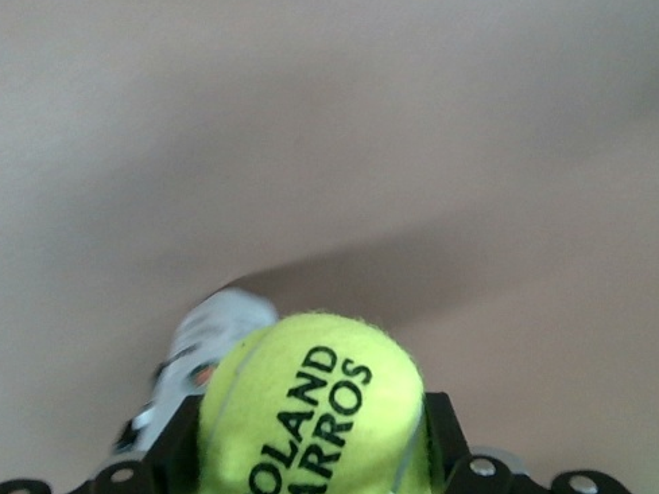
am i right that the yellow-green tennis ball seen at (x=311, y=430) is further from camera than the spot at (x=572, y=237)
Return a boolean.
false

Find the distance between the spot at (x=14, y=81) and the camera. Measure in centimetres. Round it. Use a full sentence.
In camera coordinates, the spot at (x=14, y=81) has a depth of 33 cm.

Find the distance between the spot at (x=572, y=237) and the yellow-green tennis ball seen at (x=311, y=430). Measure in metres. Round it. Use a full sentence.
The actual distance between the spot at (x=572, y=237) and the yellow-green tennis ball seen at (x=311, y=430) is close to 0.32 m.

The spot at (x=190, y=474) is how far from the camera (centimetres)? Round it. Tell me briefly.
The depth of the spot at (x=190, y=474) is 14 cm.

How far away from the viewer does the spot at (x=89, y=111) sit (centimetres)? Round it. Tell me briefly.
The spot at (x=89, y=111) is at a depth of 34 cm.

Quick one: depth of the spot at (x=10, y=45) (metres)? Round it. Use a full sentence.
Along the camera's viewing axis, the spot at (x=10, y=45) is 0.32 m out.

